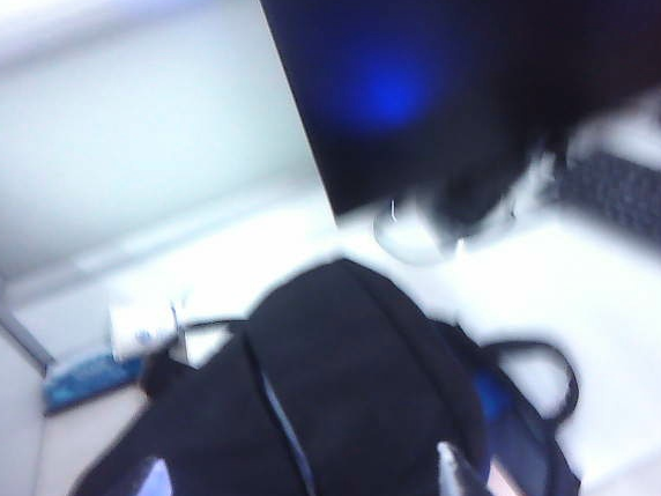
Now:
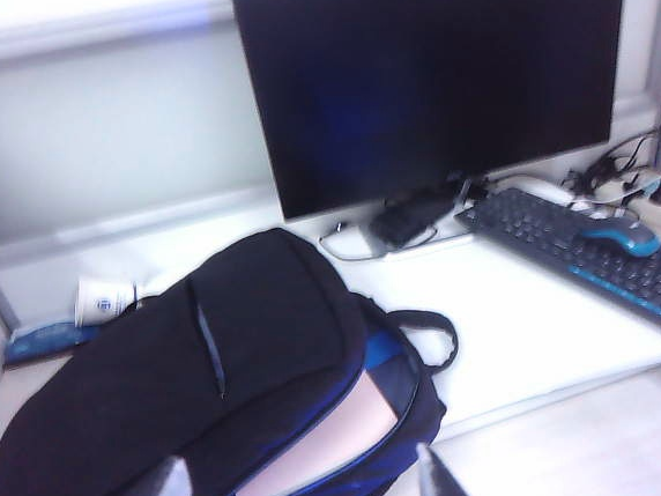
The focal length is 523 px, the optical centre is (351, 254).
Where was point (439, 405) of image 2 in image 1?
[574, 482]
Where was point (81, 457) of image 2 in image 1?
out of view
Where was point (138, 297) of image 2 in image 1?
[179, 323]
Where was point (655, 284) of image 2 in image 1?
out of view
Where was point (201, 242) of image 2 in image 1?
[240, 250]
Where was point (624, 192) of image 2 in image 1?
out of view
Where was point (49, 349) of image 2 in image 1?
[91, 391]
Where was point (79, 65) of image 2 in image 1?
[69, 66]
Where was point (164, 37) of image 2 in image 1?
[168, 17]
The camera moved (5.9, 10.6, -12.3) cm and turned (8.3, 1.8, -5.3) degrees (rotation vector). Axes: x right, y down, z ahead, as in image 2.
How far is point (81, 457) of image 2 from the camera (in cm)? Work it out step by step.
Same point in image 1: out of view, so can't triangulate
Depth by eye ≈ 46.6 cm
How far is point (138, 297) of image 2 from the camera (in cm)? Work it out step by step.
Same point in image 1: (179, 323)
Lens distortion: small
Corrected for the turn = (179, 323) rotated by (-8.3, -1.8, 5.3) degrees = (146, 385)
Disparity in y = 385 − 297 = 88 px
Pixels from centre = 385 − 254 = 131 px
Depth = (focal length × move down − pixels from centre × move ahead) / disparity = (523 × 10.6 − 131 × (-12.3)) / 88 = (5543.8 − (-1611.3)) / 88 = 7155.1 / 88 = 81.3 cm
